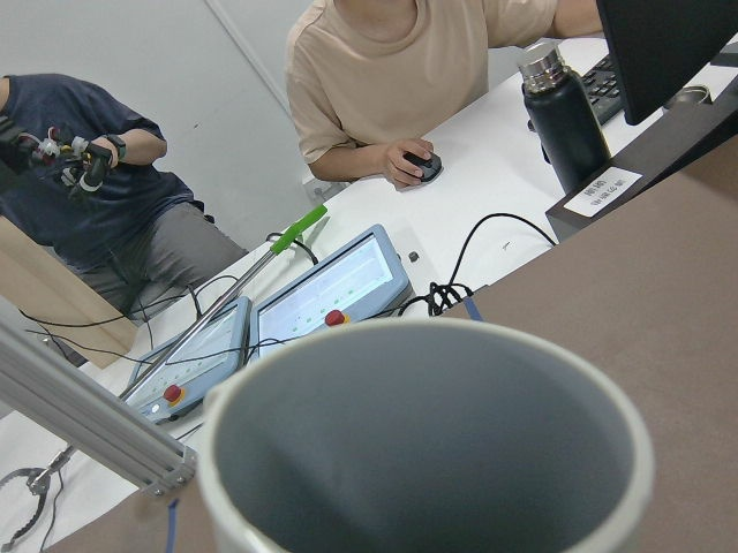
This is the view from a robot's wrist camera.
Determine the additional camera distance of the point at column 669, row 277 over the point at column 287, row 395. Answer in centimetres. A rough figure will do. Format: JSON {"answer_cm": 32}
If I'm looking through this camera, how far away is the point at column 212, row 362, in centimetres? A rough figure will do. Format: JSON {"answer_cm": 94}
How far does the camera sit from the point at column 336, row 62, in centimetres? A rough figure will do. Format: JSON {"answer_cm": 111}
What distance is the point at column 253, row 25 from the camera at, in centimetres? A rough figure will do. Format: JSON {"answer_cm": 213}
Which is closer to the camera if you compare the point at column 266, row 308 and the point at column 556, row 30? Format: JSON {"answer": "point at column 266, row 308"}
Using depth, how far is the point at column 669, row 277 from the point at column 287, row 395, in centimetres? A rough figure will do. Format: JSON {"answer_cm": 43}
